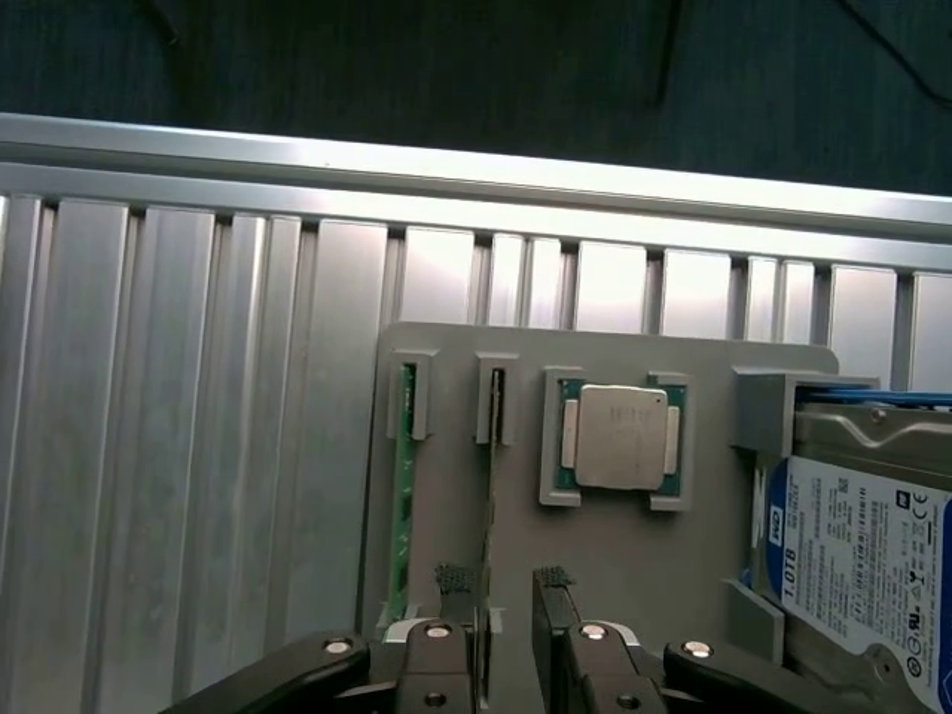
1. If the left half of the photo were blacked out, could you still see the part of the grey parts holder at pixel (649, 568)?
yes
2. If I flick the grey parts holder at pixel (649, 568) sideways toward whichever left-or-right border of the image is closest, does it go right or left?
right
